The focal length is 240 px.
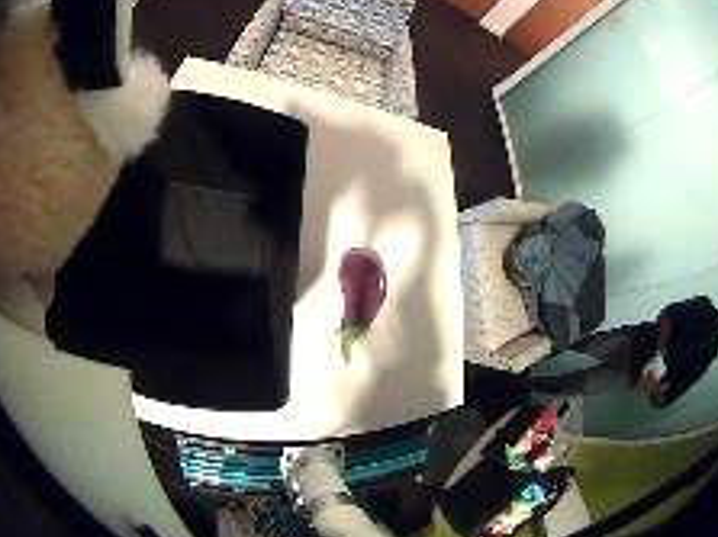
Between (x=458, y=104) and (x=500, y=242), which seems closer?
(x=500, y=242)

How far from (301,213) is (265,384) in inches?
6.96

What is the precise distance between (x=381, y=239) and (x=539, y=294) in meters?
1.125

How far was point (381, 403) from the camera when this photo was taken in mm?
530

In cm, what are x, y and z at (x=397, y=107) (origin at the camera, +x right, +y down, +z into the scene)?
(16.2, -68.4, 87.3)

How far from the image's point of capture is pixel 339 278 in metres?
0.473

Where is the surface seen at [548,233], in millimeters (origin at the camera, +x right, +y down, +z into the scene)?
(1068, -126, 1130)

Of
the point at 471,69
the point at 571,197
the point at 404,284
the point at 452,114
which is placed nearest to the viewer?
the point at 404,284

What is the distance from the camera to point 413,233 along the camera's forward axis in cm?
58.4

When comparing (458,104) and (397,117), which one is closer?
(397,117)

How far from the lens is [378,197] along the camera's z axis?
554 mm

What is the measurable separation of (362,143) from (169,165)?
1.411ft

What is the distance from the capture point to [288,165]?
293mm

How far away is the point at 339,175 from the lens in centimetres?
52.0

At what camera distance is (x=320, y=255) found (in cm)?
49.9

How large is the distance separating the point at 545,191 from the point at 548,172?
0.178 meters

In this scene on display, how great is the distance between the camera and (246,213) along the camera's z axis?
0.440 meters

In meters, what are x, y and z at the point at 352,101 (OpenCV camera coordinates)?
(-0.026, -0.439, 0.540)

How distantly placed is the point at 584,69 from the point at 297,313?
261.8cm

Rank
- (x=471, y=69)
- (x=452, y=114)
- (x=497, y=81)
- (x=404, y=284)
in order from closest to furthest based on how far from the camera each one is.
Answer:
(x=404, y=284), (x=452, y=114), (x=471, y=69), (x=497, y=81)

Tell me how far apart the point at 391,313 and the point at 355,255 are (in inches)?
6.50

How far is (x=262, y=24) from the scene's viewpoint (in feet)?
1.910

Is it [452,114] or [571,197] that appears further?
[452,114]
